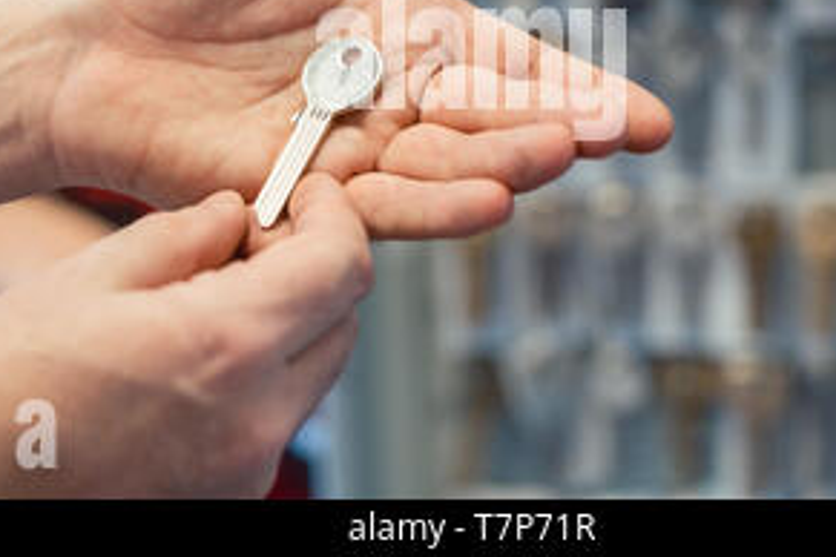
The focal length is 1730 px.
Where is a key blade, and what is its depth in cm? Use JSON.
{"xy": [291, 165], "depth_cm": 43.9}
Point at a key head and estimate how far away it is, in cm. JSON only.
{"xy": [343, 73], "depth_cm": 45.5}
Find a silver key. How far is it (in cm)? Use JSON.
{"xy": [323, 104], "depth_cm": 44.9}
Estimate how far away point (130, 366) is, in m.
0.385
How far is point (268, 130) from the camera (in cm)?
45.7
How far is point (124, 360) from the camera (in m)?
0.385
